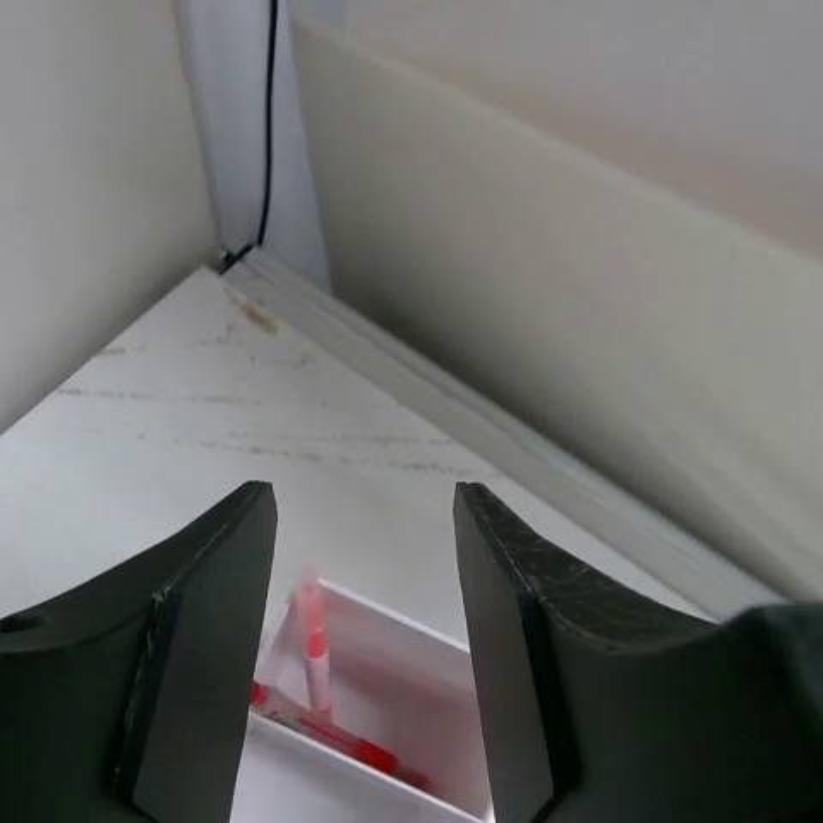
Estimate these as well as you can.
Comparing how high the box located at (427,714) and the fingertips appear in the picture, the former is lower.
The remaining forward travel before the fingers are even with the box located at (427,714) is 0.3 inches.
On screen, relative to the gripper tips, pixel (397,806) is lower.
